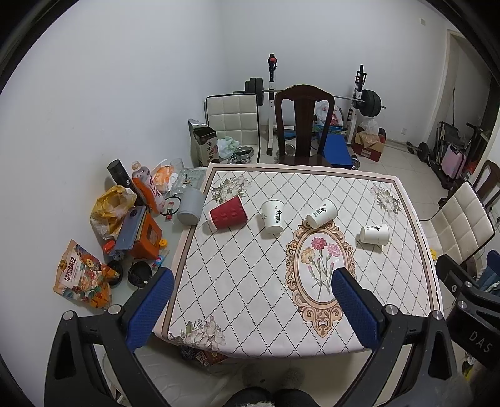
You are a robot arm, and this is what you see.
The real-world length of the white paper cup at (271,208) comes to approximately 4in.
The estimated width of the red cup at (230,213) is 3in.
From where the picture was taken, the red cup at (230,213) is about 23in away.
